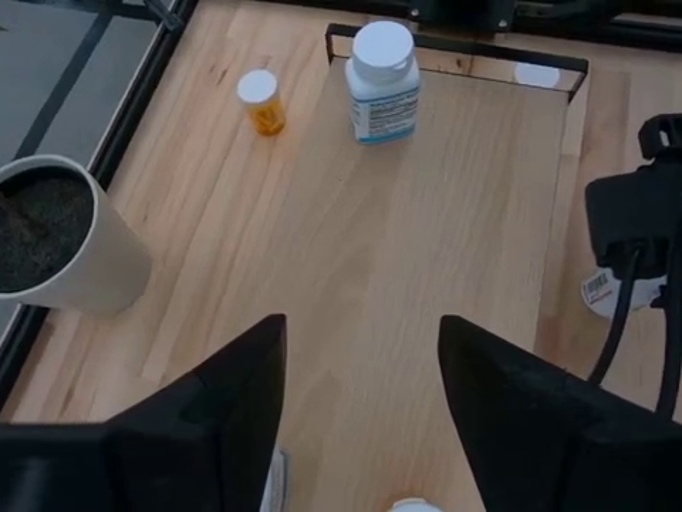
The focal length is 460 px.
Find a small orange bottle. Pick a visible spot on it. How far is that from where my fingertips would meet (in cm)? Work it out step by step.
Where the fingertips would meet: at (371, 340), depth ≈ 11.0 cm
Small orange bottle: at (257, 87), depth ≈ 50.3 cm
Ahead = object depth - fingertip depth = 50.3 - 11.0 = 39.3 cm
Right of the fingertips ≈ -8.7 cm
Down from the fingertips ≈ -20.8 cm
Distance = √(ahead² + right² + down²) = √(39.3² + (-8.7)² + (-20.8)²) = 45.3 cm
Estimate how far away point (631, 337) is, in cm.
43.7
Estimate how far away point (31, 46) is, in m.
1.918
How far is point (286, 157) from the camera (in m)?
0.545
